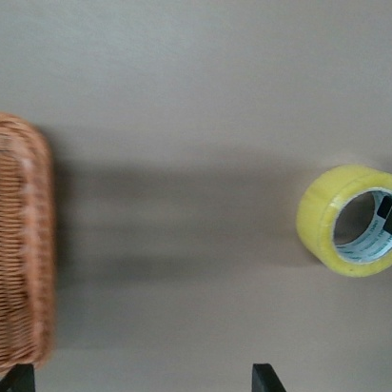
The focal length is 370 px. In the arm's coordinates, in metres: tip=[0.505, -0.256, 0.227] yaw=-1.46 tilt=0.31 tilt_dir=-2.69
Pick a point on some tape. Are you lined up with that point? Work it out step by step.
Tape: pixel (327, 213)
Going straight down, the gripper lands at: (132, 210)
Error right in the image ≈ 0.188 m
Error up in the image ≈ 0.001 m
Image right, in the arm's axes = (cos(yaw), sin(yaw)) = (cos(-1.46), sin(-1.46)) = (0.111, -0.994)
Image up, in the arm's axes = (-sin(yaw), cos(yaw)) = (0.994, 0.111)
Move = error right × image right + error up × image up = 0.188 × (0.111, -0.994) + 0.001 × (0.994, 0.111) = (0.022, -0.187) m
New position = tip + move = (0.505, -0.256) + (0.022, -0.187) = (0.527, -0.443) m
Distance to move = √(0.022² + (-0.187)²) = 0.188 m
Lined up (within 0.02 m)? 0.188 ≥ 0.02, so no
